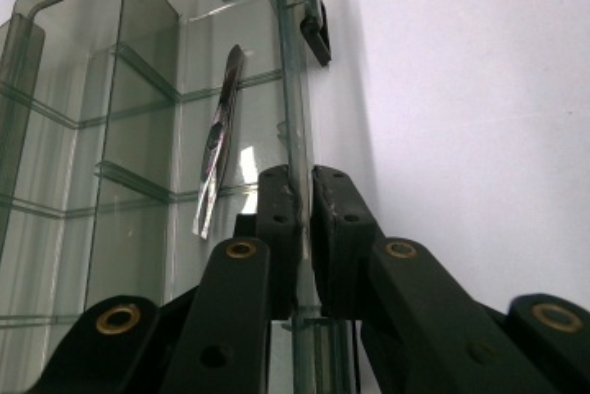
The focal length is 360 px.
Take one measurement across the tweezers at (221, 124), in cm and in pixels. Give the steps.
True span ≈ 8.6 cm
Edge pixels: (200, 234), (237, 46)
Apparent span = √((237 - 200)² + (234 - 46)²) = 192 px
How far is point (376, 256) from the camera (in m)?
0.07
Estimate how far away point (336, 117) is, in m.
0.14
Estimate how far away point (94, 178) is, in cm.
17.2
